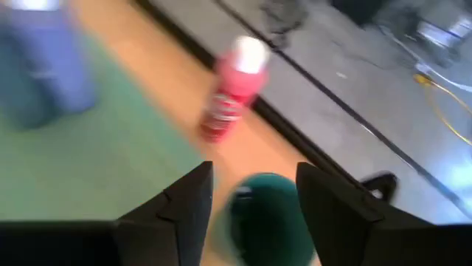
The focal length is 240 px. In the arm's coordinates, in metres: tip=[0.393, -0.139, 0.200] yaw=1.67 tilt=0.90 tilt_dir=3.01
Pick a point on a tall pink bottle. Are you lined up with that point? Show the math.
Tall pink bottle: pixel (241, 71)
Spot straight below the gripper: (195, 229)
Error right in the image ~ 0.016 m
Error up in the image ~ 0.129 m
Image right, in the arm's axes = (cos(yaw), sin(yaw)) = (cos(1.67), sin(1.67)) = (-0.099, 0.995)
Image up, in the arm's axes = (-sin(yaw), cos(yaw)) = (-0.995, -0.099)
Move = error right * image right + error up * image up = 0.016 * (-0.099, 0.995) + 0.129 * (-0.995, -0.099) = (-0.130, 0.003) m
New position = tip + move = (0.393, -0.139) + (-0.130, 0.003) = (0.263, -0.136) m
Length of the move = sqrt((-0.130)**2 + 0.003**2) = 0.130 m
Lined up (within 0.02 m)? 0.130 >= 0.02, so no
